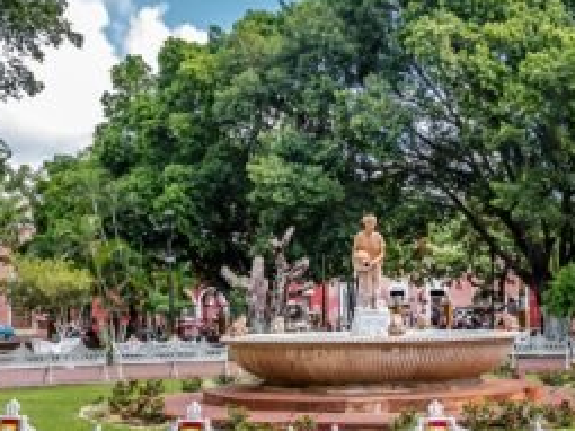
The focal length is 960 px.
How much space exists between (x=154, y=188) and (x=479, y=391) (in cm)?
2142

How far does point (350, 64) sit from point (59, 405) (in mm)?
14927

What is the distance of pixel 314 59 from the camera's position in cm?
2832

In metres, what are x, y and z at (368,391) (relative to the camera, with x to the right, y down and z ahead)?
(1.14, 2.47, 13.30)

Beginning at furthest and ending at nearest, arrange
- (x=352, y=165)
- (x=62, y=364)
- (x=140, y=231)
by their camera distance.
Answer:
(x=140, y=231)
(x=352, y=165)
(x=62, y=364)

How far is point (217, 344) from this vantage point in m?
29.1

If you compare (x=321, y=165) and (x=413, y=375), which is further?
(x=321, y=165)

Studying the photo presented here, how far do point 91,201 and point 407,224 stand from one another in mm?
10917

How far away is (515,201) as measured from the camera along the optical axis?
25.7 m

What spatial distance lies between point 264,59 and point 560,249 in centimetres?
1103

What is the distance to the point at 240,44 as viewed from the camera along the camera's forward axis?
31679mm

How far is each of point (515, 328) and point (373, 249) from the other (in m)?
3.14

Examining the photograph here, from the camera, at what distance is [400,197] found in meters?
31.1

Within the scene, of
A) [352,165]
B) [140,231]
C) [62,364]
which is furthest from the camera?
[140,231]

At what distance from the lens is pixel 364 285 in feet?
56.8

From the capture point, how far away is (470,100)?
26.0 metres

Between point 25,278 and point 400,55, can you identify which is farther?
point 25,278

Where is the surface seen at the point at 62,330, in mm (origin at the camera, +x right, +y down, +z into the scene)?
(-9656, 4984, 41985)

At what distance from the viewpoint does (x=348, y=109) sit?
1061 inches

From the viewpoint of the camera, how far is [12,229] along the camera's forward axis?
40.2m

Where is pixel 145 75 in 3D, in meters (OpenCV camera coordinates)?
(-5.62, -5.56, 39.34)

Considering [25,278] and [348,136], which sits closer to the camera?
[348,136]

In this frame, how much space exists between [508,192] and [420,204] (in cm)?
604
